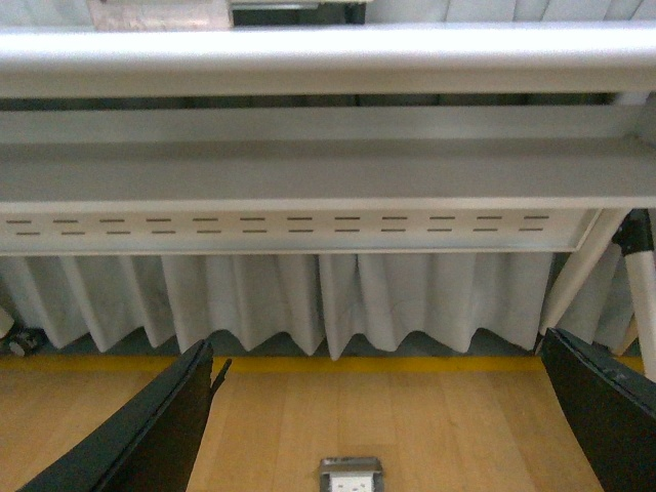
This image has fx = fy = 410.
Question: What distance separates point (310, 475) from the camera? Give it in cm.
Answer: ~75.9 cm

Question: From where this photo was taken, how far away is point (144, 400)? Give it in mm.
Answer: ~77 mm

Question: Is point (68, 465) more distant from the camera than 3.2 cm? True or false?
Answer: true

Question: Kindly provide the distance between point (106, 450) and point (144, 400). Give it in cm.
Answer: ~1.2 cm

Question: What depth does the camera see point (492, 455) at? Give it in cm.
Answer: ~78.0 cm

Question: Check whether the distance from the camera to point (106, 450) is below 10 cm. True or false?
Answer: true

